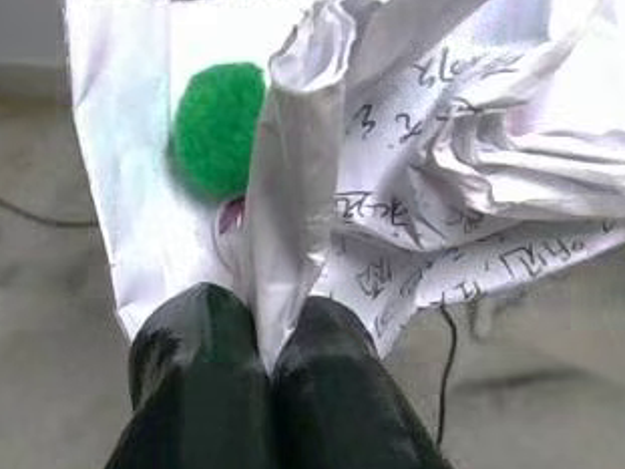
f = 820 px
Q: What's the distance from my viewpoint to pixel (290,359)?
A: approx. 8.3 centimeters
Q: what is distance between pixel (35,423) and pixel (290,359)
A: approx. 91.5 centimeters
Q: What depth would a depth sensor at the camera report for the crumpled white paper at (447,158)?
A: approx. 10.9 centimeters
